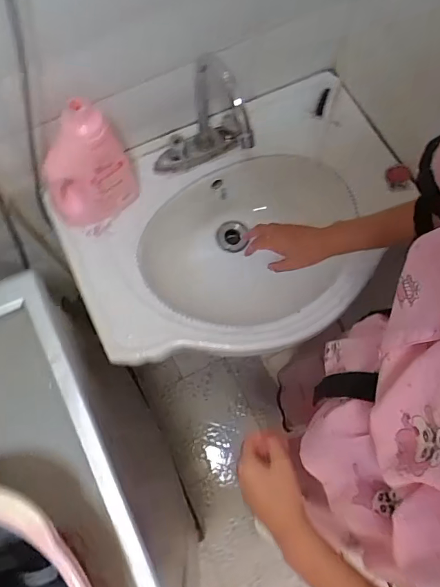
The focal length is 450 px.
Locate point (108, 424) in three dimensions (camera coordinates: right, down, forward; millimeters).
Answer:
(-348, 408, 1404)

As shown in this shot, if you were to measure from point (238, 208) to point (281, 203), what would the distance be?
0.287ft

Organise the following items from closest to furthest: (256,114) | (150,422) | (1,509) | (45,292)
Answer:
(1,509) < (45,292) < (256,114) < (150,422)

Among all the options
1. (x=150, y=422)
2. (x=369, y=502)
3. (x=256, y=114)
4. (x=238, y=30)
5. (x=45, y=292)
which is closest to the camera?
(x=369, y=502)

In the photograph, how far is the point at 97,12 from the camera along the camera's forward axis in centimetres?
53.1

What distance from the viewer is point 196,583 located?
130.1 centimetres

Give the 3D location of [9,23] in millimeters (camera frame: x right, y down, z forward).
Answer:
(-237, -303, 505)

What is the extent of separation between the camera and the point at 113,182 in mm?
704

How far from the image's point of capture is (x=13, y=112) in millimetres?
628

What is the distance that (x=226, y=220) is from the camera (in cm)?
90.6

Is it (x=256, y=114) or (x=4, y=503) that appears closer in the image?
(x=4, y=503)

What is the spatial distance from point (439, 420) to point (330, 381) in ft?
0.905

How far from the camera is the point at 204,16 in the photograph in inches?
24.92

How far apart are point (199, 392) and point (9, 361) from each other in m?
0.924

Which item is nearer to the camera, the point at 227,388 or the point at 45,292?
the point at 45,292

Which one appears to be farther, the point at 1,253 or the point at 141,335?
the point at 1,253

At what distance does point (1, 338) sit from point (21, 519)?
0.864 ft

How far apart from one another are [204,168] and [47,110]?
0.924 feet

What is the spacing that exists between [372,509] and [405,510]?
0.400ft

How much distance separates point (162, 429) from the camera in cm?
144.2

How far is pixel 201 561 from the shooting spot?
1.326 meters

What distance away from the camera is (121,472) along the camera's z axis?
137.2cm

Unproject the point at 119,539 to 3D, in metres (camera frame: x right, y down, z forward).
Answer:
(-0.122, 0.299, 0.548)
